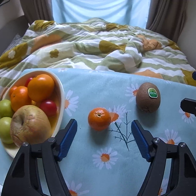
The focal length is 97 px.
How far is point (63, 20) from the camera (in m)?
1.012
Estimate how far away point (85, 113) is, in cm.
17.5
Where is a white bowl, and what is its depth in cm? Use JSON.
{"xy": [61, 100], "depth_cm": 14.6}
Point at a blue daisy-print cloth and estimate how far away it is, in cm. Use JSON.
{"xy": [105, 164], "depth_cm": 12.8}
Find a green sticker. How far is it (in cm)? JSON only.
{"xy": [153, 93], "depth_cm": 15.7}
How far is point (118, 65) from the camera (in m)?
0.405
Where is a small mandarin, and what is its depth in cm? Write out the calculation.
Location: (99, 119)
Edge pixels: (95, 107), (103, 130)
Span in pixels = sqrt((103 - 95)^2 + (130 - 107)^2) = 24 px
True span: about 3.7 cm
Distance from the camera = focal length * true span / span in pixels = 97 * 3.7 / 24 = 15.0 cm
